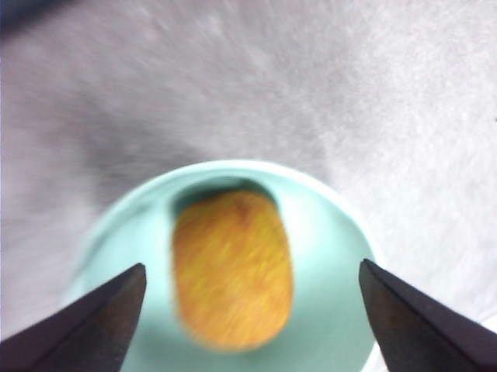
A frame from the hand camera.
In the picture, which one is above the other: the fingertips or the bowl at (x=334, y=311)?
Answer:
The fingertips
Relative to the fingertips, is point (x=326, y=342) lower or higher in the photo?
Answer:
Lower
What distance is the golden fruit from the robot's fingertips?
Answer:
2.2 cm
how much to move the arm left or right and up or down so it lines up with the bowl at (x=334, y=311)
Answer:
Right by 4.3 cm / down by 6.2 cm
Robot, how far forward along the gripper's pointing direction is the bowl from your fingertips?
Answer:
5.4 cm
